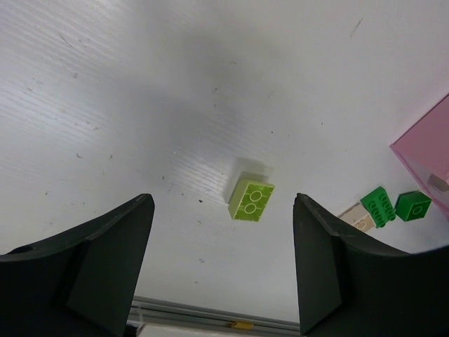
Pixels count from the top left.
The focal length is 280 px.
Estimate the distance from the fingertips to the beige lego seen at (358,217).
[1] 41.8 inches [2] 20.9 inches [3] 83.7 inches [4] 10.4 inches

[4]

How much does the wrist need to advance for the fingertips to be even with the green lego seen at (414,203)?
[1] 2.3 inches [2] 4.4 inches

[2]

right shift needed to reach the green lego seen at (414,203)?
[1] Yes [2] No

[1]

